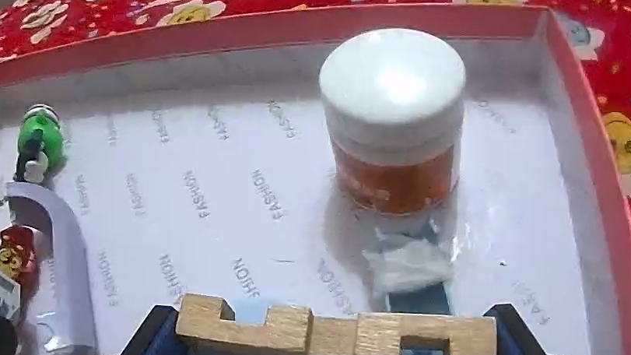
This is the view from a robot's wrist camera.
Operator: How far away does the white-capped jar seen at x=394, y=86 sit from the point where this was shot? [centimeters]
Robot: 12.3 cm, roughly.
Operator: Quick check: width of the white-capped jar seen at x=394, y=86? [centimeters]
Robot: I'd say 3.7 cm.
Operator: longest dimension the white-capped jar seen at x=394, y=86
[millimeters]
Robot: About 55 mm.
